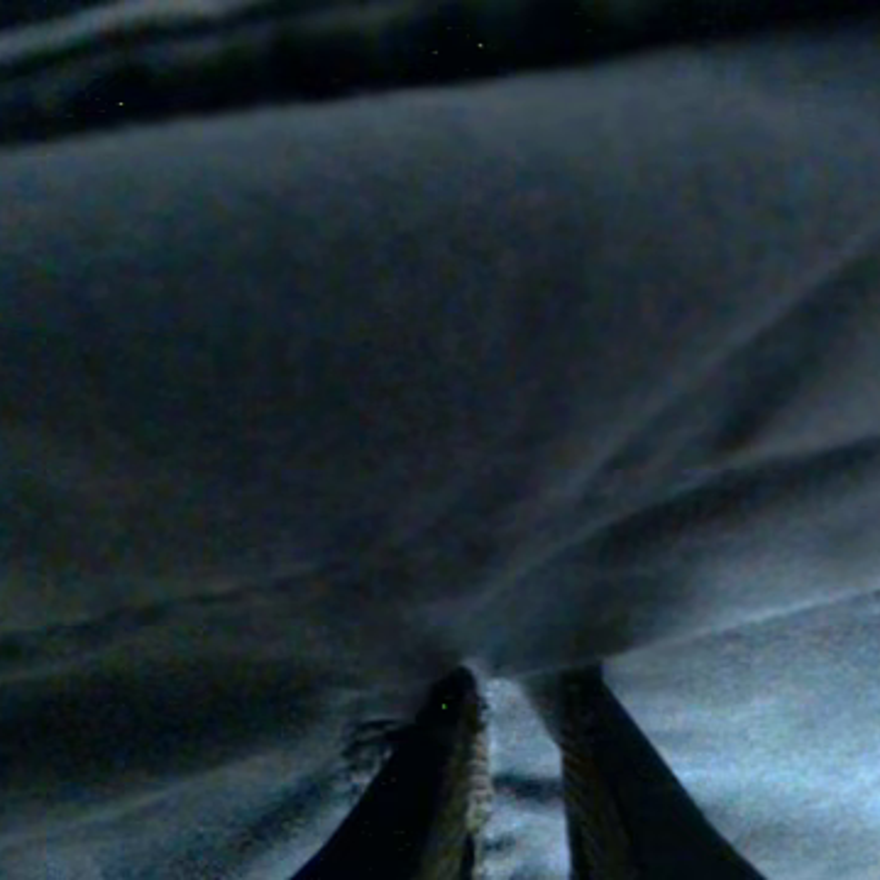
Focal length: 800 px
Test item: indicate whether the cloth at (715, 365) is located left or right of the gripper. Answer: right
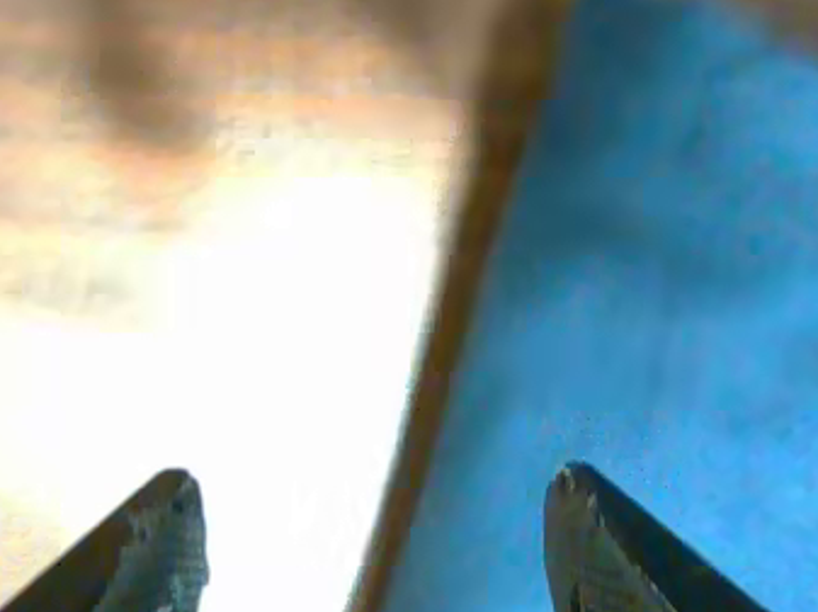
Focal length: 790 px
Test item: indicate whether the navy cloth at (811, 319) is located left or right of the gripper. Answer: right
